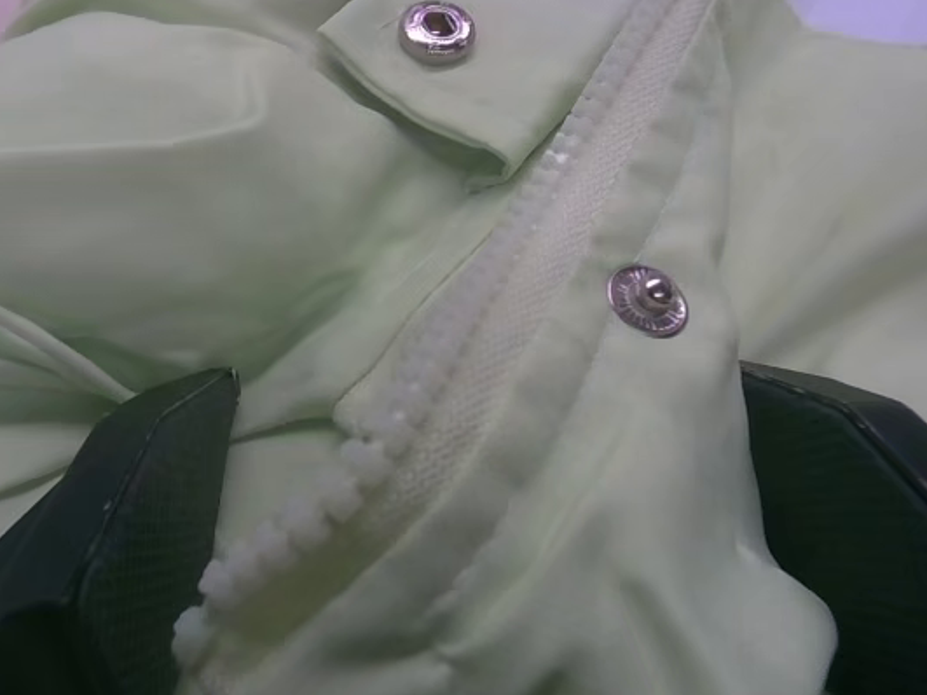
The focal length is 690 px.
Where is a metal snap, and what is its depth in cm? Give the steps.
Pixel: (652, 297)
Endpoints: (610, 279), (687, 321)
Size in pixels = sqrt((687 - 610)**2 + (321 - 279)**2) = 88 px
Actual size ~ 1.1 cm
Depth = focal length * actual size / size in pixels = 690 * 1.1 / 88 = 8.6 cm
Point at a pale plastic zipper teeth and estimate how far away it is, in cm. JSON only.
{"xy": [442, 336], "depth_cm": 7.7}
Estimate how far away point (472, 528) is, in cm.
6.6
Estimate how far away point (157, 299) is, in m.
0.086
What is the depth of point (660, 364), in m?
0.078
